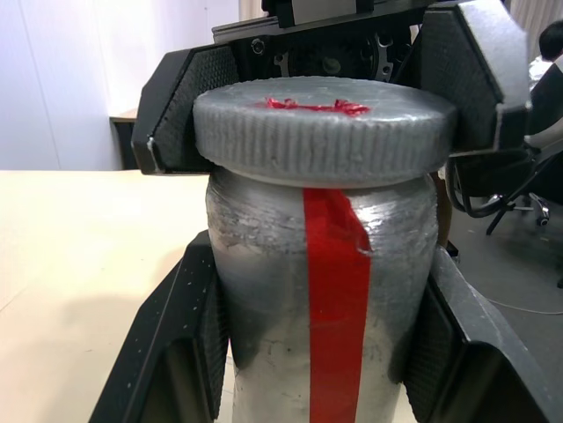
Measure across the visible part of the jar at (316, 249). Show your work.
True size ≈ 4.1 cm
Edges: (213, 249), (433, 249)
Apparent size = 433 - 213 = 220 px
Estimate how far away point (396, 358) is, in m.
0.07
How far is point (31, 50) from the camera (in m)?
0.80
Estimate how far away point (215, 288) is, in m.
0.07
